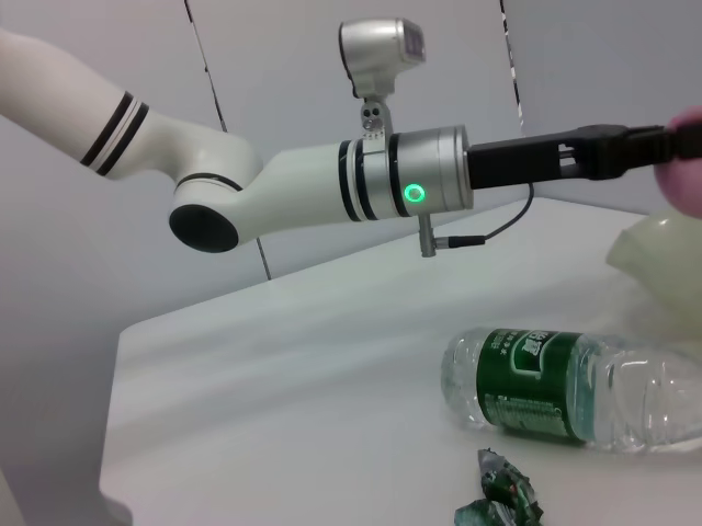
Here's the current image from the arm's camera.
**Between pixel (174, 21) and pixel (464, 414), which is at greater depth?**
Pixel (174, 21)

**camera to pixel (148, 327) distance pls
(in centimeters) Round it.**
81cm

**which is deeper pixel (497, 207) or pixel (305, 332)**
Pixel (497, 207)

